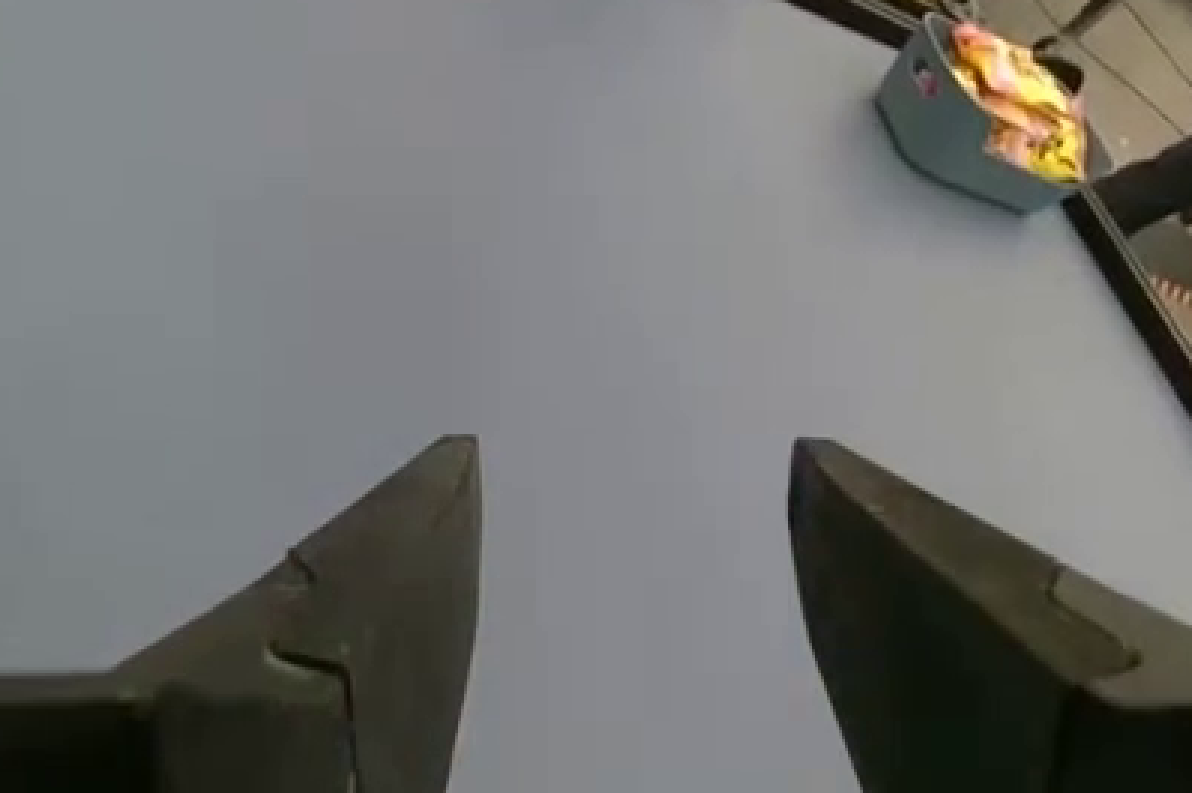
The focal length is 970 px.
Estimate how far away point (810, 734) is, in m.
0.315
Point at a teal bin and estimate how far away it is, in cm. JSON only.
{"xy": [938, 121], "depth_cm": 60.0}
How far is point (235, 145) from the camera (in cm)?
33.9
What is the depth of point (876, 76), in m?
0.678
